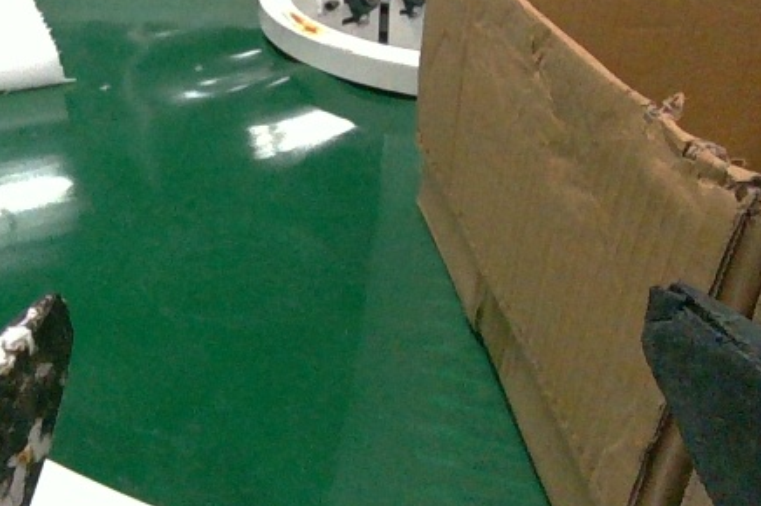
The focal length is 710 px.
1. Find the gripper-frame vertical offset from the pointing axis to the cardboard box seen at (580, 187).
down by 0.073m
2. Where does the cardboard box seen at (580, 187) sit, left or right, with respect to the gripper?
right
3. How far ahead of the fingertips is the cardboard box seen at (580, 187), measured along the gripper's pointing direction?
0.145m
